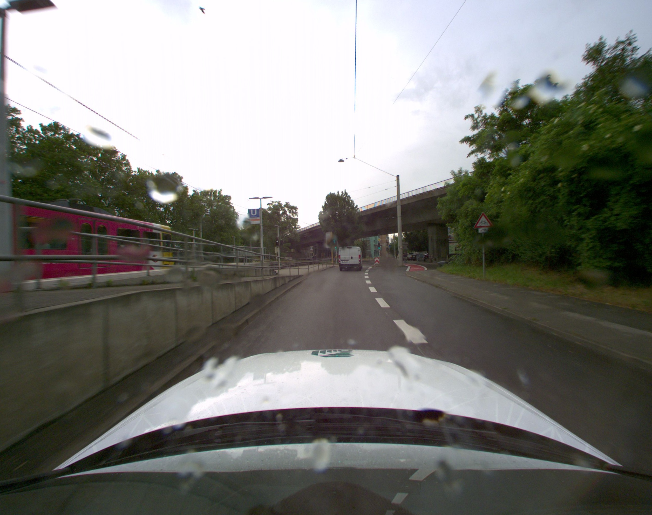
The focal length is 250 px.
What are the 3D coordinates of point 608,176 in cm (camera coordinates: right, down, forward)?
(690, -195, 605)

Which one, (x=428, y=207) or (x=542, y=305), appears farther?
(x=428, y=207)

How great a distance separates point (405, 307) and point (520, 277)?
6.00 m

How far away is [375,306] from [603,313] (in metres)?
4.87

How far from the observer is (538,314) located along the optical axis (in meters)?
5.63

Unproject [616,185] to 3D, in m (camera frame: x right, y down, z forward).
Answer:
(6.99, -1.70, 5.97)

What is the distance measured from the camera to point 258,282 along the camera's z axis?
8.24m

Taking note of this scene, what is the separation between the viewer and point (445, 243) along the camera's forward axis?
42.4 meters

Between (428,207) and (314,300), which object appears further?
(428,207)

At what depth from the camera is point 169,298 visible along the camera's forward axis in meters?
3.74

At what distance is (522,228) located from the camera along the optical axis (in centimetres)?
1061

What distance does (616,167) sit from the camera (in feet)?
19.4

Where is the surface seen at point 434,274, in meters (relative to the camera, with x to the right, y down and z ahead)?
(6.93, 1.05, 15.98)

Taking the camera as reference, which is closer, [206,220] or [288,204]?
[206,220]

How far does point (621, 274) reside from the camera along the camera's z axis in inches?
281

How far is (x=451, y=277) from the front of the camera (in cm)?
1347

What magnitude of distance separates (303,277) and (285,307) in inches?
324

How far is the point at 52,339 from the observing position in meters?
2.15

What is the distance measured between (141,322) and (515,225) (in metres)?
13.5

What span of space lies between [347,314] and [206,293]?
3.38 meters

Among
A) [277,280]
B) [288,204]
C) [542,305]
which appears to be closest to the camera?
[542,305]

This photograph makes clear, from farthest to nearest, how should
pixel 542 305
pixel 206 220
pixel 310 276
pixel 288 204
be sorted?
pixel 288 204 → pixel 206 220 → pixel 310 276 → pixel 542 305

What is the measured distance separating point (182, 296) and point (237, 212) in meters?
55.0
